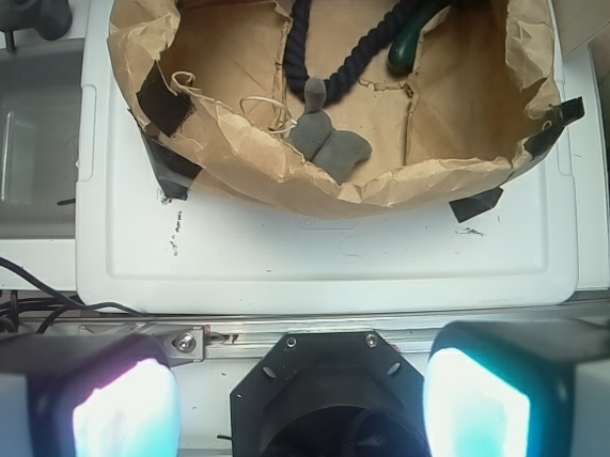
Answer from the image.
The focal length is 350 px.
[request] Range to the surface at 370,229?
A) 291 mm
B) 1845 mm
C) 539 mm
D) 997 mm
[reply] A
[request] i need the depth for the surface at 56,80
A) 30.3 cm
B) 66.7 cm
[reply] A
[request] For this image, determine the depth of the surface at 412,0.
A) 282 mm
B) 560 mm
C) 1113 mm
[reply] A
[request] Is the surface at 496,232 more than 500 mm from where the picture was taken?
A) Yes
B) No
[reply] B
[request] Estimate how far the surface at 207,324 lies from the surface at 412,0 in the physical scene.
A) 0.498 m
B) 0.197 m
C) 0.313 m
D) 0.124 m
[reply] C
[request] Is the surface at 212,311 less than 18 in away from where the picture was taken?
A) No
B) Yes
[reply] B
